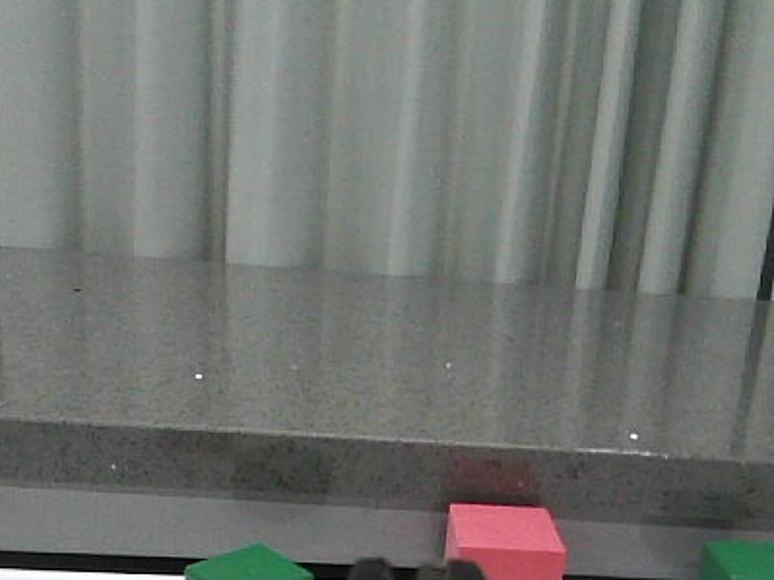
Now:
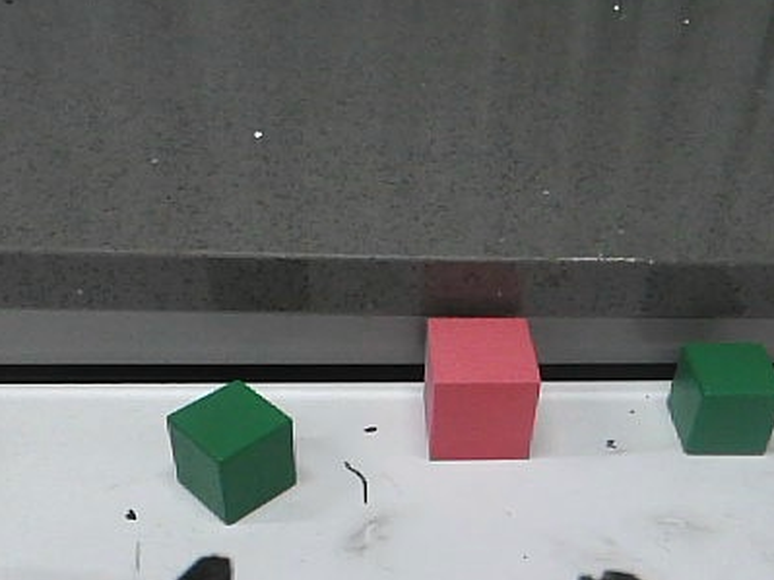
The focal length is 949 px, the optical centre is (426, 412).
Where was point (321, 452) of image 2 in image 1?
out of view
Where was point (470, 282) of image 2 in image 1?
[491, 471]
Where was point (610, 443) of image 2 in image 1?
out of view
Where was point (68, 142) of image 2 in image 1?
[120, 362]
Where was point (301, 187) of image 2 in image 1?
[332, 397]
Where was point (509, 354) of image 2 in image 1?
[532, 531]
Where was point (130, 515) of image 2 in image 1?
out of view
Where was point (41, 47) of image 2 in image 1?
[103, 312]
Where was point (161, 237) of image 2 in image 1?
[199, 419]
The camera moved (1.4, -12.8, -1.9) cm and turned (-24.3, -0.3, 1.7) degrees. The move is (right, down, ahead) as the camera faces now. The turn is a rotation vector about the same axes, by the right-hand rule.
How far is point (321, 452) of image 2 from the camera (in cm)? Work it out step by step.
Match in image 1: out of view, so can't triangulate
Depth ≈ 55.3 cm
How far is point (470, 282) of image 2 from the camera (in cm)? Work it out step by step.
Match in image 1: (491, 471)
Lens distortion: small
Without the rotation = (491, 471) rotated by (24.3, 0.3, -1.7) degrees = (496, 50)
Shift in y = 50 - 282 = -232 px
Pixels from centre = 50 - 412 = -362 px
Depth = (focal length · move down - pixels from centre · move ahead) / shift = (949 · (-12.8) - (-362) · (-1.9)) / (-232) = (-12147.2 - 687.8) / (-232) = -12835 / (-232) = 55.3 cm
